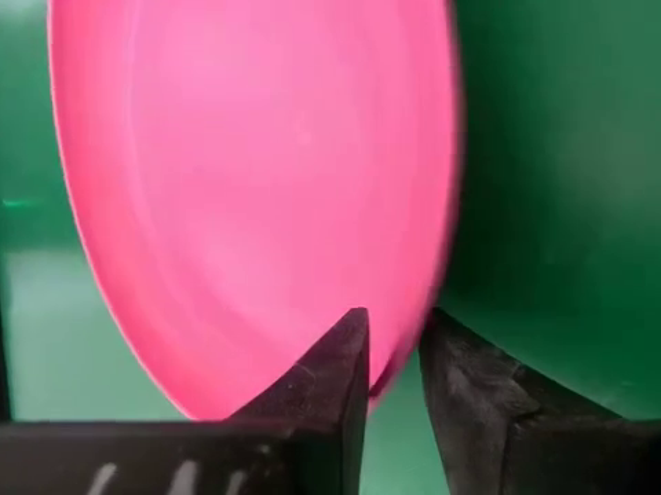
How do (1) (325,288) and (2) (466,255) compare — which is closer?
(2) (466,255)

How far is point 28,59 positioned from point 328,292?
0.28m

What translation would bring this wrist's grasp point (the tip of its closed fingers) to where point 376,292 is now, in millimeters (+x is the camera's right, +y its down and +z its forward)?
(-5, -8, 13)

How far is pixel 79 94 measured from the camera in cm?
19.6

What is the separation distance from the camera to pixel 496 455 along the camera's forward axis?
2.51 inches

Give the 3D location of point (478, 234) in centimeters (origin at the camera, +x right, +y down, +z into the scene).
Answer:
(3.5, -0.3, 10.3)

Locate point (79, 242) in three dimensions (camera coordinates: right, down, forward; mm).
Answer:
(-160, -3, 295)

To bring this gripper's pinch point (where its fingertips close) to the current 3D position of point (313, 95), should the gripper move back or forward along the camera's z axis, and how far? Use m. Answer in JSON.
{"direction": "forward", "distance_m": 0.022}

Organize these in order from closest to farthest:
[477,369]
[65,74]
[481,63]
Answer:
[477,369] < [481,63] < [65,74]

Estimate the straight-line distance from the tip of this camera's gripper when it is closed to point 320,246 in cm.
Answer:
4.0

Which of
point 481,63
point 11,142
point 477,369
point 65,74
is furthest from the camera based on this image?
point 11,142

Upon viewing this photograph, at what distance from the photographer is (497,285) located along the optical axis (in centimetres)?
10.2

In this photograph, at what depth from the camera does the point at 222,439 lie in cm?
3.5

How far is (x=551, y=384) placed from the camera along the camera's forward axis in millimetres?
63

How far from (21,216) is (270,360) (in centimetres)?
32.5

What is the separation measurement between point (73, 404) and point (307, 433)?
0.41 m

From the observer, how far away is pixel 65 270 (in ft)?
1.06

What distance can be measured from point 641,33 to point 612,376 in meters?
0.07

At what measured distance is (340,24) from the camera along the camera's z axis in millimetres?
118

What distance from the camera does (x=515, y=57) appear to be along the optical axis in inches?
3.53

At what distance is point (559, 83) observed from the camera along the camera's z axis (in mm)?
85

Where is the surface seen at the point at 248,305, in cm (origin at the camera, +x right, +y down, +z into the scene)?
(-3.0, 2.1, 16.5)

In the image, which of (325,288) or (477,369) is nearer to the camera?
(477,369)

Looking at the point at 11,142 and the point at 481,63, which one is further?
the point at 11,142

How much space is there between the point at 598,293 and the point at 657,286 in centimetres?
1.1

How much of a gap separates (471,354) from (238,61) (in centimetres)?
12.2

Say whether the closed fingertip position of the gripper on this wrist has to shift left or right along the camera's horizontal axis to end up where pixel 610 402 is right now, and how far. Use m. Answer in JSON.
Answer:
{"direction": "right", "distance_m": 0.041}
